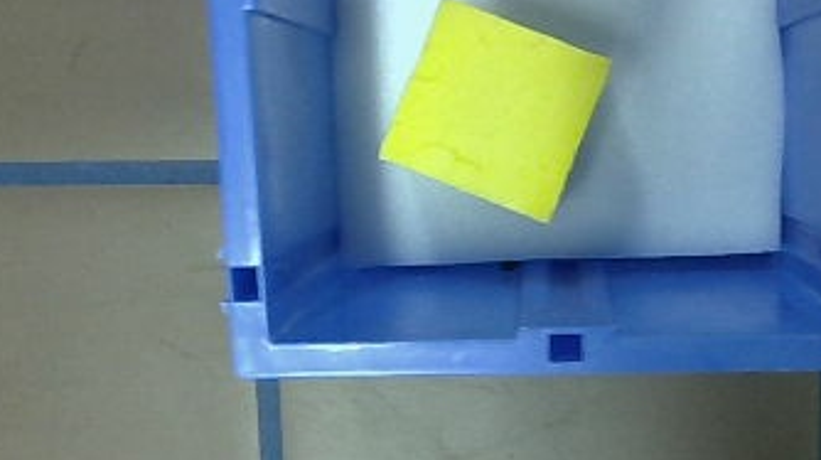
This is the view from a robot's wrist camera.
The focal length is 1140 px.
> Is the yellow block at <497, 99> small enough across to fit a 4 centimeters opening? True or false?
False
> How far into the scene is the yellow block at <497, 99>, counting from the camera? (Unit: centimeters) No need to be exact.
Somewhere near 37 centimeters.
